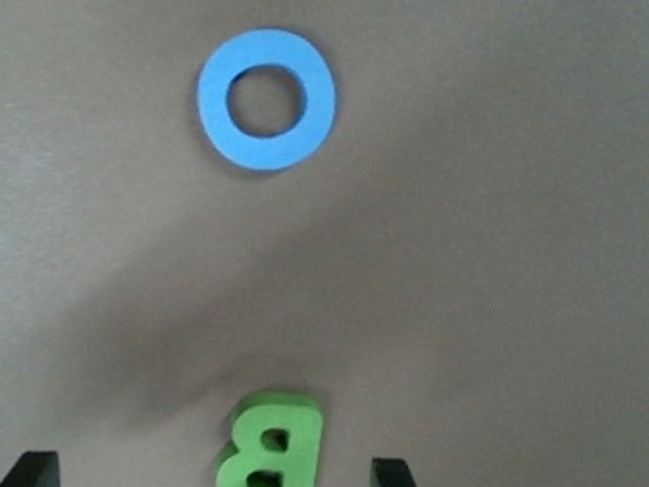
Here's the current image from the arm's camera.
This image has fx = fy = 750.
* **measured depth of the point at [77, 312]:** 18 cm.
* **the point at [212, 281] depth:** 19 cm.
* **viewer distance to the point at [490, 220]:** 19 cm.
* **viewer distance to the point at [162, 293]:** 19 cm.
